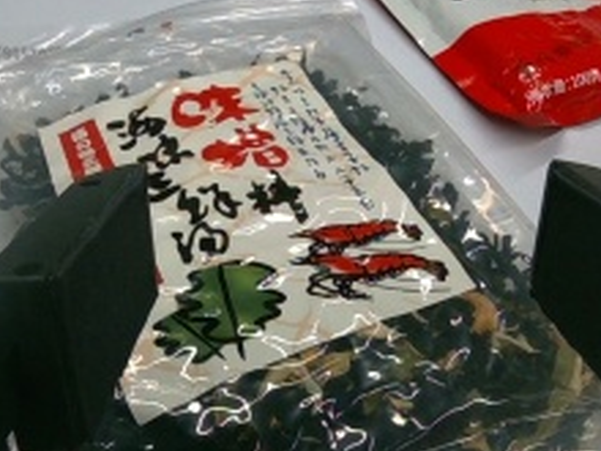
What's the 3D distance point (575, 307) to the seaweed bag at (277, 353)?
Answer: 0.071 m
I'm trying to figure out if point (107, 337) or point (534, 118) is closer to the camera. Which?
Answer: Point (107, 337)
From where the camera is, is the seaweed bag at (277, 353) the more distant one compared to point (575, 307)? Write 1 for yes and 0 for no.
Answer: 1
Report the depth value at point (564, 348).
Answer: 0.165 m
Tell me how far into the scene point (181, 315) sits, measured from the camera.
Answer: 0.151 m
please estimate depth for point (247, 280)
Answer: 0.160 m
